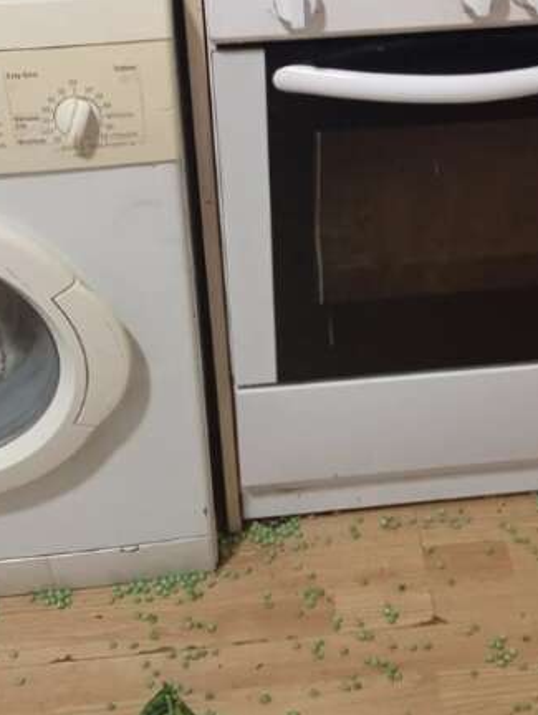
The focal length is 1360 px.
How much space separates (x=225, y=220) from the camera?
5.28ft

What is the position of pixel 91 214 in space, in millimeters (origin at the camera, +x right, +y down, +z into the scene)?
(-194, -157, 1522)

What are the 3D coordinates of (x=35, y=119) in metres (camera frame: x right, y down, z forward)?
(-0.24, -0.24, 1.44)

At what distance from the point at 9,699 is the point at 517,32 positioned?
1.09 m

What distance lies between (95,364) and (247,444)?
0.33 metres

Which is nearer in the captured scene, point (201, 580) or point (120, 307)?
point (120, 307)

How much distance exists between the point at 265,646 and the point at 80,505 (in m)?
0.32

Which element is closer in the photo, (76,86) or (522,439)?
(76,86)

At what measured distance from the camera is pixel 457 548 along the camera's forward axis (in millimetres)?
2000

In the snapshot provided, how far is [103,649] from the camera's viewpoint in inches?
74.4

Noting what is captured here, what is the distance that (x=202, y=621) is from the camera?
1920 millimetres

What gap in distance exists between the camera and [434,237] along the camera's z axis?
1682mm

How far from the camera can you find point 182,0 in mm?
1469

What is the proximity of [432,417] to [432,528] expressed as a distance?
0.24 m

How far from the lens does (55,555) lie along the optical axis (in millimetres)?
1904

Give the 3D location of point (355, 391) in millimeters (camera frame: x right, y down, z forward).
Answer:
(115, 46, 1807)

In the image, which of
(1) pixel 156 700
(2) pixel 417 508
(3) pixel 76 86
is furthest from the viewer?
(2) pixel 417 508

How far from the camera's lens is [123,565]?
6.36 feet

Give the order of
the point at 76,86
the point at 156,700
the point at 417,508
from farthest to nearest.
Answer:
1. the point at 417,508
2. the point at 156,700
3. the point at 76,86

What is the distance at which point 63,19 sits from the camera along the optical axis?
139 cm

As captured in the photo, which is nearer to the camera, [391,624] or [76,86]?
[76,86]

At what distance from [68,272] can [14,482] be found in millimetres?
340

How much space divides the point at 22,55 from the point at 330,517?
919mm
